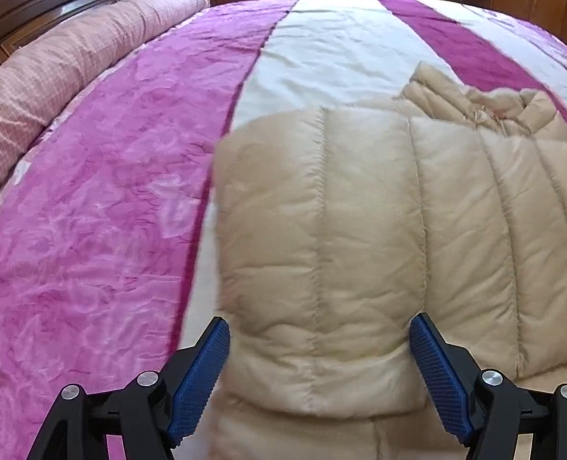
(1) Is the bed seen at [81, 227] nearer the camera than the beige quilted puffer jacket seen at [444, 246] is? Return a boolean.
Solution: False
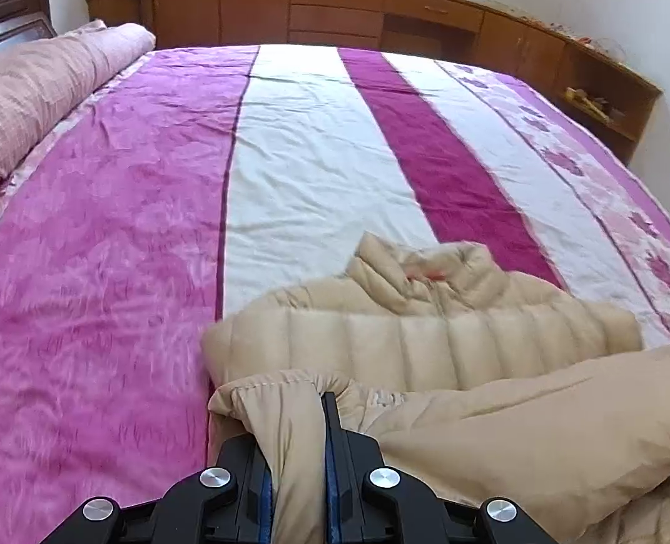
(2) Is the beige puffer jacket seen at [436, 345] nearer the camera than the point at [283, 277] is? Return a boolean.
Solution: True
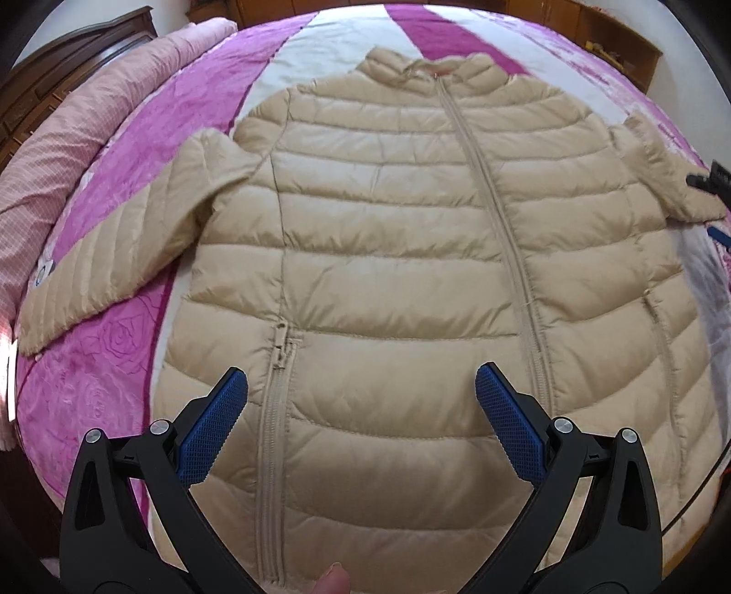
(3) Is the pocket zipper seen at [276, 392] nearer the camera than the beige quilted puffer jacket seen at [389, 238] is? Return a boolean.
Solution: True
